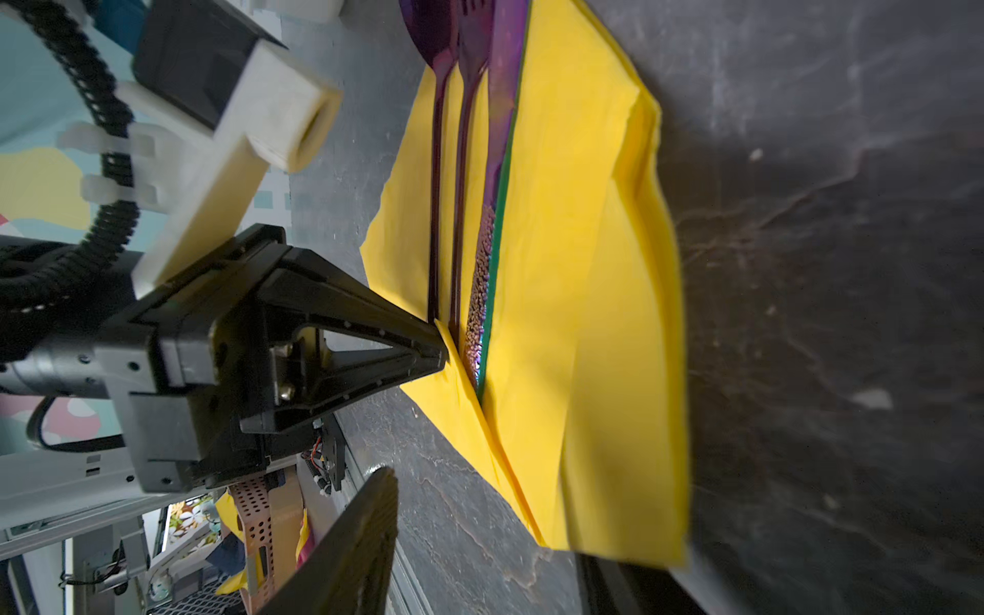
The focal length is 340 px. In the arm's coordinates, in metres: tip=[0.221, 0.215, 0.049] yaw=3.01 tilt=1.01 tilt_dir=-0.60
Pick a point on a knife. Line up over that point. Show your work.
Knife: pixel (503, 106)
Where the gripper would land: (564, 451)
Gap right in the picture ≈ -0.028 m
Gap up in the picture ≈ 0.112 m
Picture right, in the arm's axes = (cos(yaw), sin(yaw)) = (cos(3.01), sin(3.01)) = (-0.991, 0.131)
Picture up, in the arm's axes = (-sin(yaw), cos(yaw)) = (-0.131, -0.991)
Move = gap right × picture right + gap up × picture up = -0.028 × (-0.991, 0.131) + 0.112 × (-0.131, -0.991) = (0.013, -0.115) m
Target = tip + move = (0.221, 0.215) + (0.013, -0.115) = (0.234, 0.100) m
Length of the move = √(0.013² + (-0.115)²) = 0.116 m
Lined up already (within 0.02 m)? 0.116 ≥ 0.02, so no
